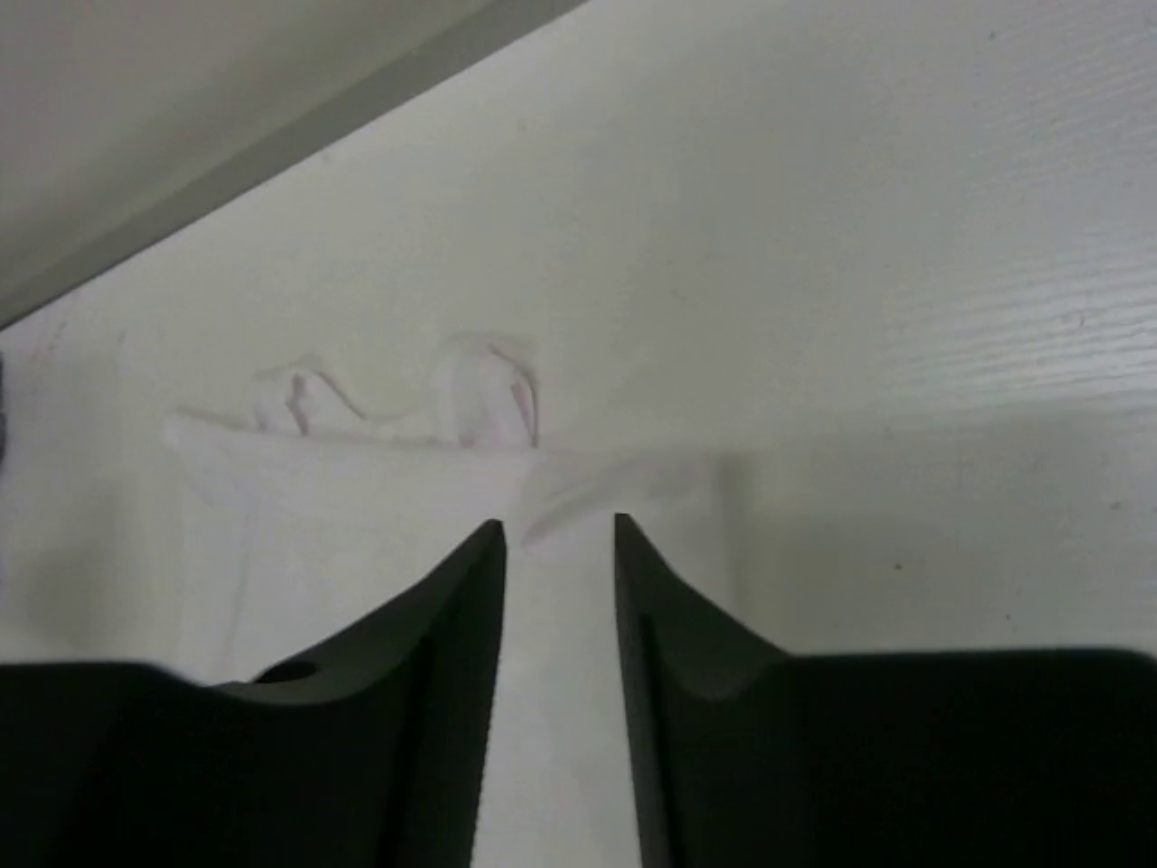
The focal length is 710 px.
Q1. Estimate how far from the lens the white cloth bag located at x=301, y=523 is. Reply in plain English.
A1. Estimated at 343 millimeters.

